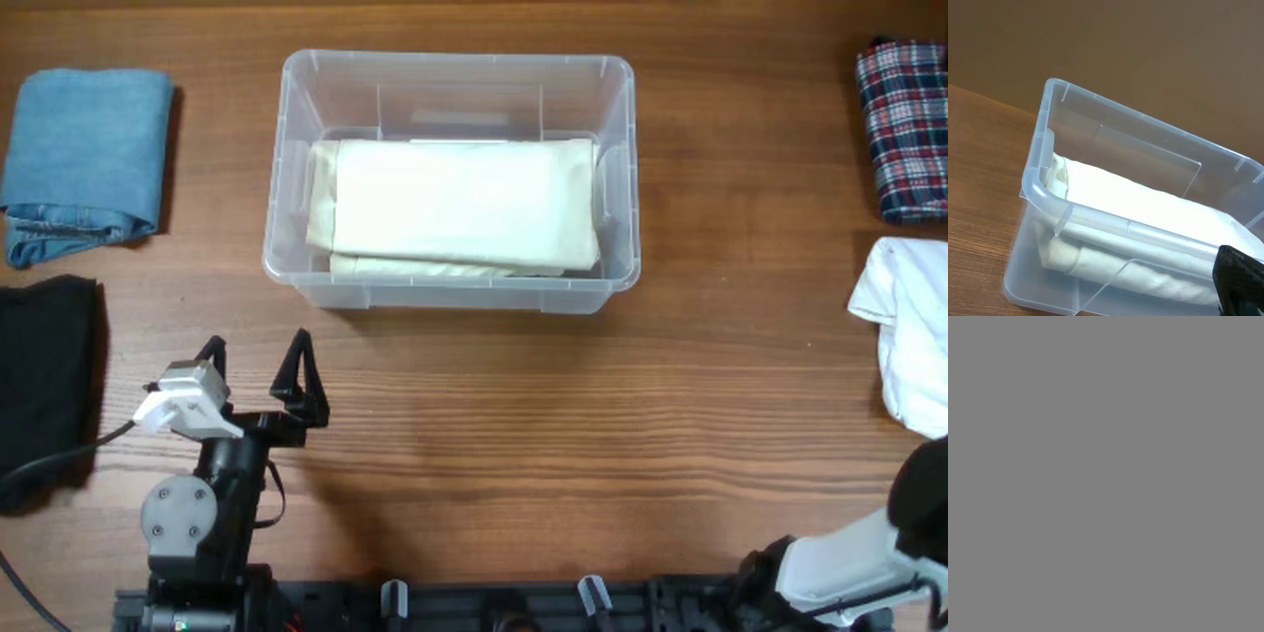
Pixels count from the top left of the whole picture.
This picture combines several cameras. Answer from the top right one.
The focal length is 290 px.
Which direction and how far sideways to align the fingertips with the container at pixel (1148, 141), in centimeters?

11.0 cm right

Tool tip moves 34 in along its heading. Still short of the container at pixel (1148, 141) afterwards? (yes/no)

no

